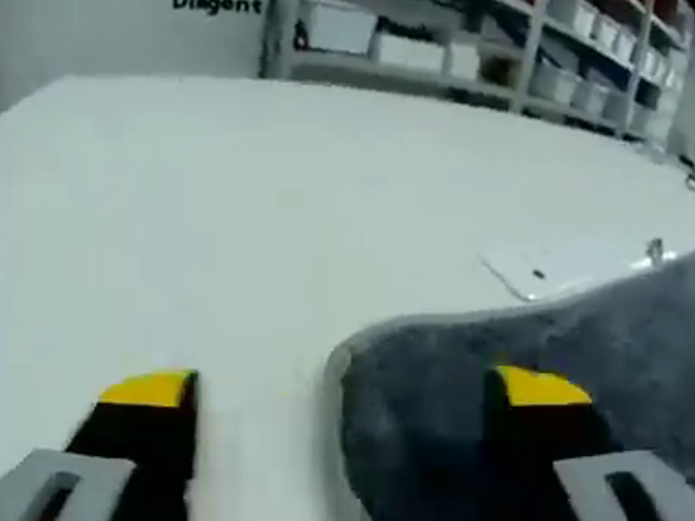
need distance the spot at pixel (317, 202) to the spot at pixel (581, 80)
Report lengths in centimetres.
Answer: 335.4 centimetres
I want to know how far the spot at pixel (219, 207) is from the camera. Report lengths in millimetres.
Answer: 244 millimetres
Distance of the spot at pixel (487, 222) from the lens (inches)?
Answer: 11.8 inches
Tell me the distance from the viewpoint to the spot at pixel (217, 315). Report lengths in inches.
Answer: 6.5 inches
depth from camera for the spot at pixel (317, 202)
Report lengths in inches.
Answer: 10.9 inches
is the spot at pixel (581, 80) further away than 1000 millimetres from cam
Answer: Yes
